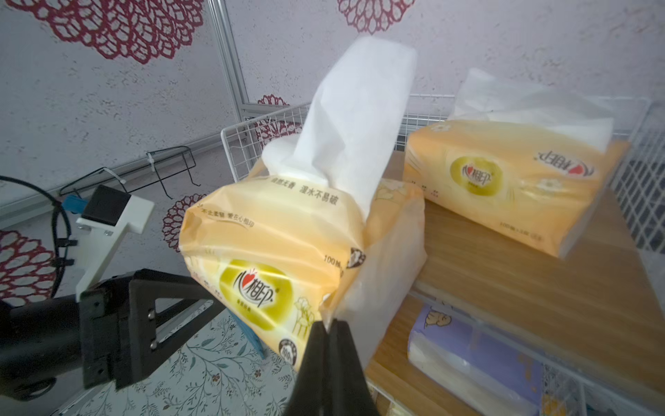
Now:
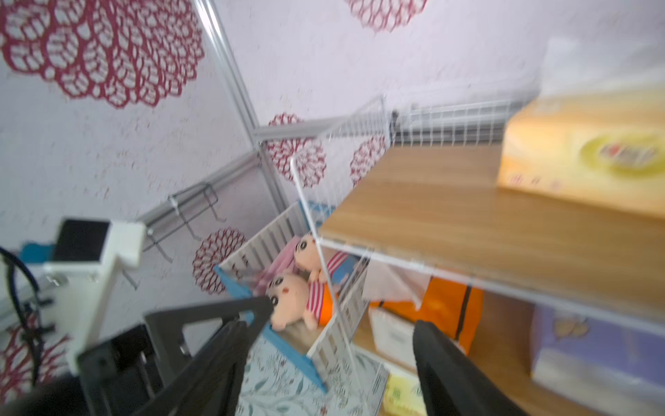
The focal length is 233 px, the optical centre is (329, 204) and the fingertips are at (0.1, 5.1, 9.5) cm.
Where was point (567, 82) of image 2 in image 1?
[476, 109]
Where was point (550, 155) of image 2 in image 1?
[432, 167]
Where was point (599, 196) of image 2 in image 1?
[461, 207]
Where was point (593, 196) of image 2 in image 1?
[458, 207]
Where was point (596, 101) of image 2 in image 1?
[475, 128]
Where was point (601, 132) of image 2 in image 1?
[464, 154]
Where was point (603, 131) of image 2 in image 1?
[466, 153]
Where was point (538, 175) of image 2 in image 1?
[425, 182]
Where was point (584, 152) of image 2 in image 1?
[452, 168]
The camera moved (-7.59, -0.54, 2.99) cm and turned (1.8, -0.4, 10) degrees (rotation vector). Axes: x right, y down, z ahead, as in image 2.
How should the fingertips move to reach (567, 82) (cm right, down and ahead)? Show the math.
Match in image 1: (476, 109)
Lens distortion: small
With the camera's turn undone = (476, 109) rotated by (-1.8, 0.4, -10) degrees = (458, 93)
Disparity in x = 458 - 567 = -109 px
Pixels from centre = 458 - 329 = 129 px
Depth = (focal length * move right - pixels from centre * move ahead) / disparity = (233 * (-7.59) - 129 * 2.99) / (-109) = (-1768.47 - 385.71) / (-109) = -2154.18 / (-109) = 19.8 cm
Right of the camera: about 20.4 cm
Down from the camera: about -9.7 cm
Offset = (right, down, depth) - fingertips = (20.4, -9.7, 19.8) - (0.1, 5.1, 9.5) = (20.3, -14.8, 10.3) cm
Would the fingertips close on that exact spot? no
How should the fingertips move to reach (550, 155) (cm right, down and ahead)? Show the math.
Match in image 1: (432, 167)
Lens distortion: small
With the camera's turn undone = (432, 167) rotated by (-1.8, 0.4, -10) degrees = (426, 157)
Disparity in x = 426 - 550 = -124 px
Pixels from centre = 426 - 329 = 97 px
Depth = (focal length * move right - pixels from centre * move ahead) / disparity = (233 * (-7.59) - 97 * 2.99) / (-124) = (-1768.47 - 290.03) / (-124) = -2058.5 / (-124) = 16.6 cm
Right of the camera: about 15.8 cm
Down from the camera: about -3.2 cm
Offset = (right, down, depth) - fingertips = (15.8, -3.2, 16.6) - (0.1, 5.1, 9.5) = (15.7, -8.3, 7.1) cm
Would the fingertips close on that exact spot? no
